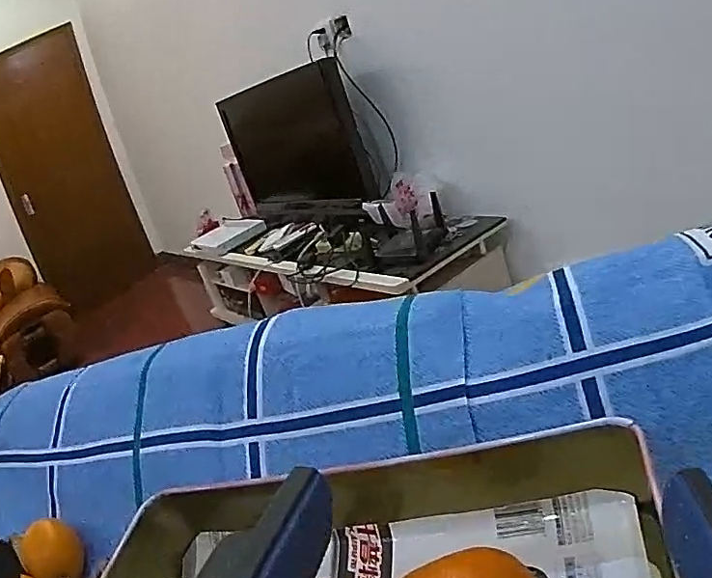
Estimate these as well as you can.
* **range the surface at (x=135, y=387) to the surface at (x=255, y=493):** 5 in
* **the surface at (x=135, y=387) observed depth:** 13 in
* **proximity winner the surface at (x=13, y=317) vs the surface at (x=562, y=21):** the surface at (x=562, y=21)
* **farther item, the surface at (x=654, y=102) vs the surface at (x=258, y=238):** the surface at (x=258, y=238)
